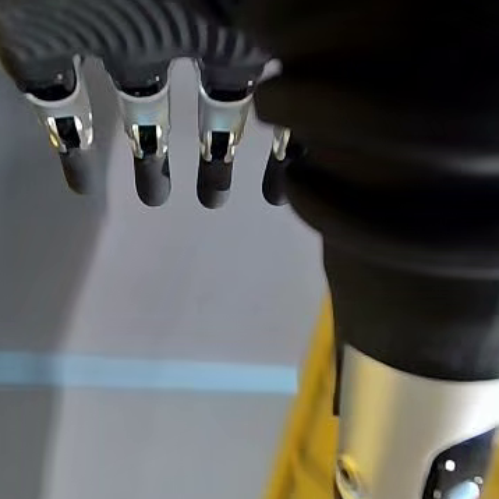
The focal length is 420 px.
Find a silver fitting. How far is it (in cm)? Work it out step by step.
Pixel: (68, 112)
Opposite edges: (44, 124), (89, 98)
Span in the image = √((89 − 44)² + (124 − 98)²) = 52 px
Actual span ≈ 1.9 cm
Distance from the camera = focal length × actual span ÷ span in the image = 420 × 1.9 ÷ 52 = 15.3 cm
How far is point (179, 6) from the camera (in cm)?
7.2
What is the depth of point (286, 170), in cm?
8.0
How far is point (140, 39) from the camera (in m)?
0.087
